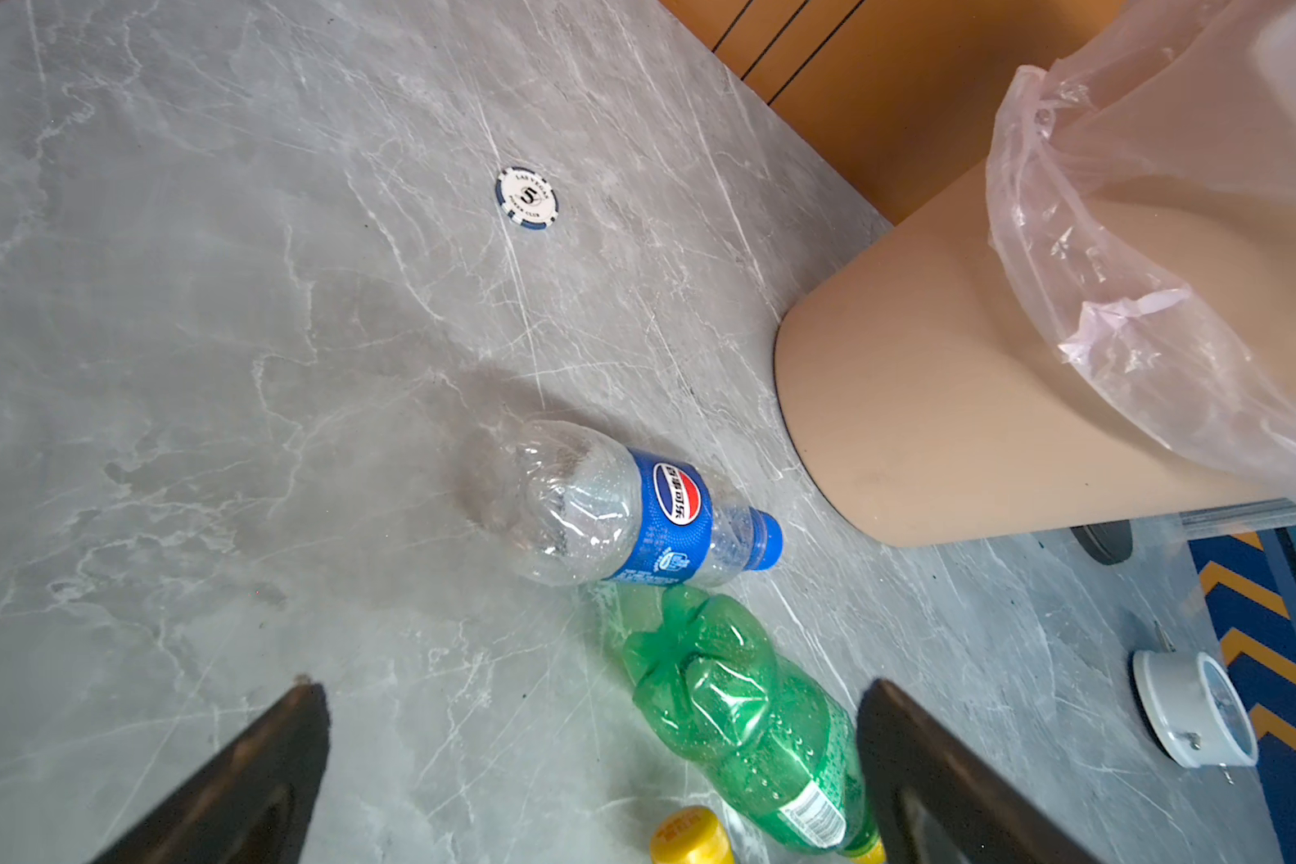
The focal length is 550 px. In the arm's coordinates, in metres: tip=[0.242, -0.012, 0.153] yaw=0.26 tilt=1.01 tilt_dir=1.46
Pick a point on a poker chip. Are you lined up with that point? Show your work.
Poker chip: pixel (527, 197)
Going straight down, the gripper lands at: (396, 700)
Gap right in the picture ≈ 0.039 m
Gap up in the picture ≈ 0.249 m
Picture right, in the arm's axes = (cos(yaw), sin(yaw)) = (cos(0.26), sin(0.26)) = (0.966, 0.257)
Picture up, in the arm's axes = (-sin(yaw), cos(yaw)) = (-0.257, 0.966)
Move = gap right * picture right + gap up * picture up = 0.039 * (0.966, 0.257) + 0.249 * (-0.257, 0.966) = (-0.026, 0.251) m
Goal = tip + move = (0.242, -0.012) + (-0.026, 0.251) = (0.216, 0.239) m
Distance to move = sqrt((-0.026)^2 + 0.251^2) = 0.252 m
Lined up (within 0.02 m)? 0.252 >= 0.02, so no
